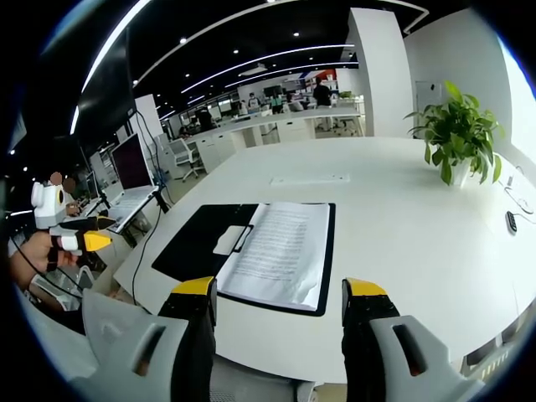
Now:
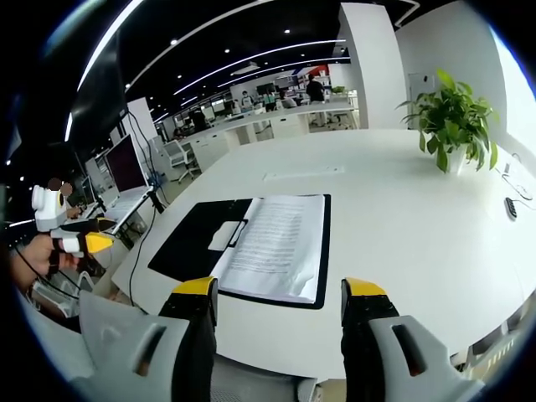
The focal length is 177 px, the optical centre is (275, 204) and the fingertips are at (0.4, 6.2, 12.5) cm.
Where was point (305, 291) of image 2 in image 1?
[307, 298]
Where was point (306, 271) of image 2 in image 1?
[310, 279]
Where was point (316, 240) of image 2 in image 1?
[319, 249]
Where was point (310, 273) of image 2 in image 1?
[313, 281]
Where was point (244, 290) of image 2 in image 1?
[249, 295]
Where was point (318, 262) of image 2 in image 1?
[321, 270]
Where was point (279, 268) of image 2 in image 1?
[283, 275]
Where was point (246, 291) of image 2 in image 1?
[250, 296]
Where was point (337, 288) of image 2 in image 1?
[338, 289]
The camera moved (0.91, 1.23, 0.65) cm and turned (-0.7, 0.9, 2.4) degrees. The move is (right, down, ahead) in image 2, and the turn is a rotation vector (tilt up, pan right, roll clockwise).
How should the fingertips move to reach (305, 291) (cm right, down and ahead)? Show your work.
In image 1: (307, 298)
Lens distortion: too large to triangulate
Depth ≈ 26.0 cm
Right of the camera ≈ 4.9 cm
Down from the camera ≈ 14.0 cm
Offset = (right, down, depth) - fingertips = (4.9, 14.0, 26.0) - (0.4, 6.2, 12.5) = (4.5, 7.8, 13.5) cm
Would the fingertips close on that exact spot? no
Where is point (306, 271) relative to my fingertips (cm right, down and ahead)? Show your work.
In image 1: (310, 279)
Lens distortion: small
Without the rotation = (310, 279) rotated by (0.7, -0.9, -2.4) degrees = (310, 275)
Parallax in x = 310 - 306 = 4 px, too small to triangulate
Depth ≈ 29.1 cm
Right of the camera ≈ 5.6 cm
Down from the camera ≈ 11.8 cm
Offset = (right, down, depth) - fingertips = (5.6, 11.8, 29.1) - (0.4, 6.2, 12.5) = (5.2, 5.6, 16.6) cm
Would the fingertips close on that exact spot? no
